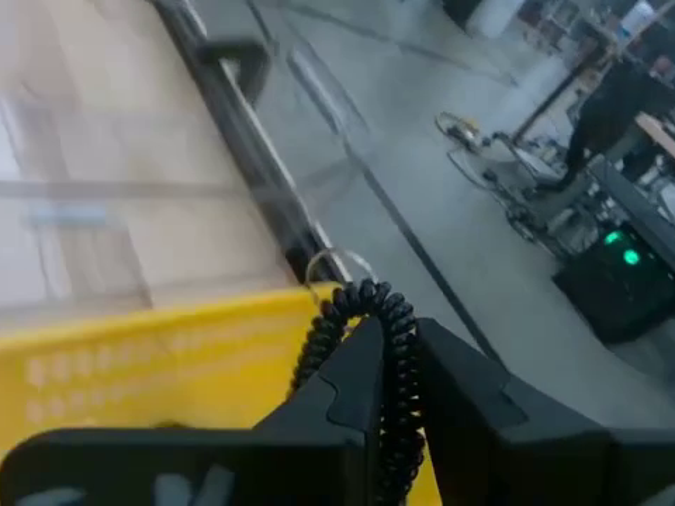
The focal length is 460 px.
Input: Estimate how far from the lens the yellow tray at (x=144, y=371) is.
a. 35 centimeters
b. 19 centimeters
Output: b.
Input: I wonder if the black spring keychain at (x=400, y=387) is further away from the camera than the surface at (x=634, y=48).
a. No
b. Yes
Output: a.
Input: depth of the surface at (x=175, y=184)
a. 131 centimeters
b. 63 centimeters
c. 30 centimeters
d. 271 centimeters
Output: c.
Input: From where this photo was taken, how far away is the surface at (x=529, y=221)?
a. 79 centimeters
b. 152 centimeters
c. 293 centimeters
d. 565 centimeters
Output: c.
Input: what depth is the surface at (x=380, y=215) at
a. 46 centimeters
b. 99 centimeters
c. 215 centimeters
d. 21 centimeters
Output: c.
